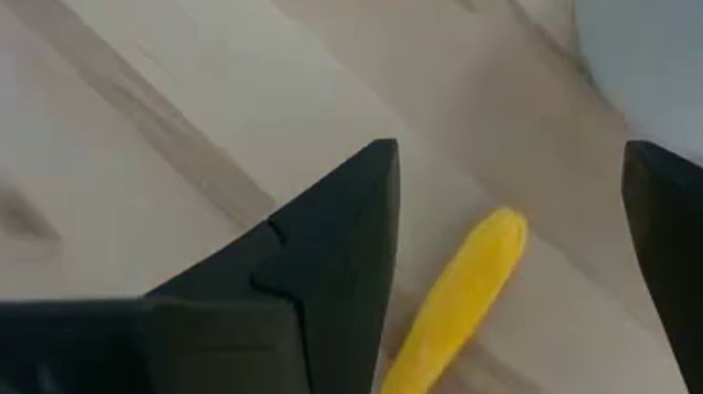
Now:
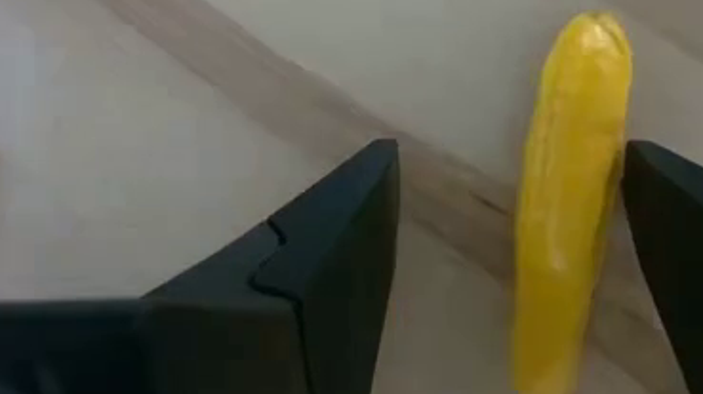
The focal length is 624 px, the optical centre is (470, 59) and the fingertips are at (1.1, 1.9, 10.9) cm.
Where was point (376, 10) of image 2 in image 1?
[321, 158]
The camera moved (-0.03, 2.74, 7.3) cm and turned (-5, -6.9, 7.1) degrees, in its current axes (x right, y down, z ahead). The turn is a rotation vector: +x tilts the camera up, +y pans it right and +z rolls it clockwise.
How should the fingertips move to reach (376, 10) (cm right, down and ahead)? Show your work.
In image 1: (321, 158)
Lens distortion: small
Without the rotation = (321, 158) rotated by (5, 6.9, -7.1) degrees = (409, 114)
Shift in y = 114 - 10 = 104 px
Pixels from centre = 114 - 59 = 55 px
Depth = (focal length * move down - pixels from centre * move ahead) / shift = (624 * 2.74 - 55 * 7.3) / 104 = (1709.76 - 401.5) / 104 = 1308.26 / 104 = 12.6 cm
Right of the camera = (x - centre x) * depth / focal length = (376 - 470) * 12.6 / 624 = -1.9 cm
Down from the camera = (y - centre y) * depth / focal length = (10 - 59) * 12.6 / 624 = -1.0 cm
Offset = (right, down, depth) - fingertips = (-1.9, -1.0, 12.6) - (1.1, 1.9, 10.9) = (-3.0, -2.9, 1.7) cm
Between the fingers? no
